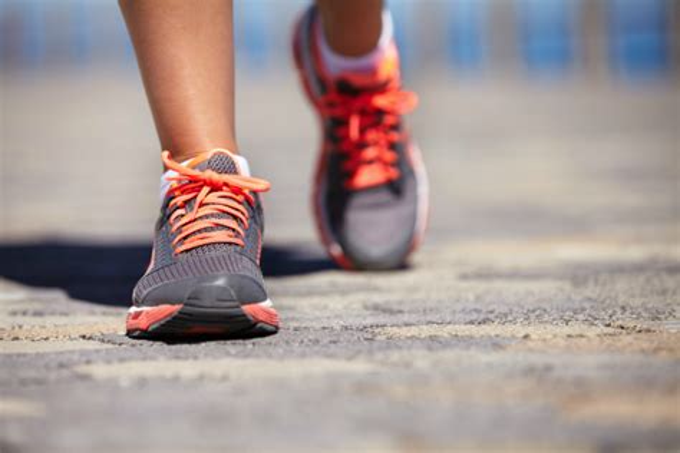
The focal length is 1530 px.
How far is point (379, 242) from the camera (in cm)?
122.0
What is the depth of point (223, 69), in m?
0.999
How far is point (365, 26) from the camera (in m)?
1.224
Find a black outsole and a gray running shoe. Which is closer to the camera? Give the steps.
Black outsole: pixel (207, 324), depth: about 91.4 cm
Gray running shoe: pixel (362, 159), depth: about 124.9 cm
Depths: 91.4 < 124.9
Closer: black outsole
